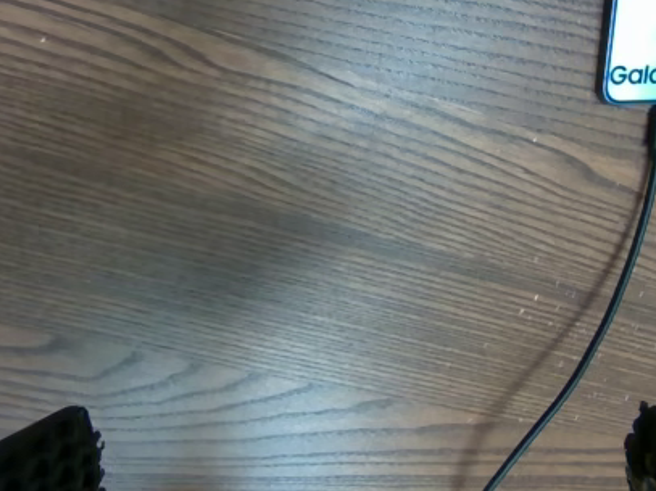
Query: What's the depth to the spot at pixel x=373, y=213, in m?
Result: 0.267 m.
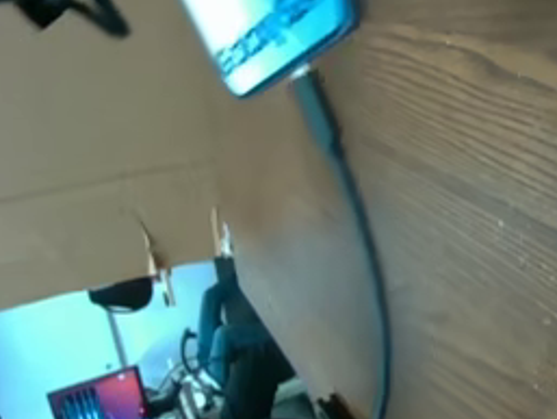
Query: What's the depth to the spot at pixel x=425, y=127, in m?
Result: 0.369 m.
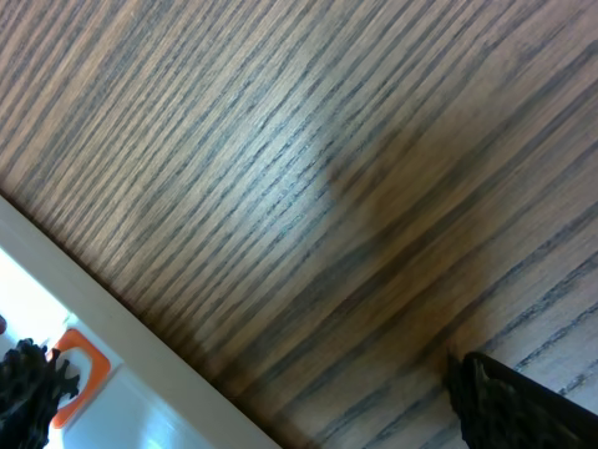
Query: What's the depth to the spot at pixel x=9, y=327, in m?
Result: 0.099 m.
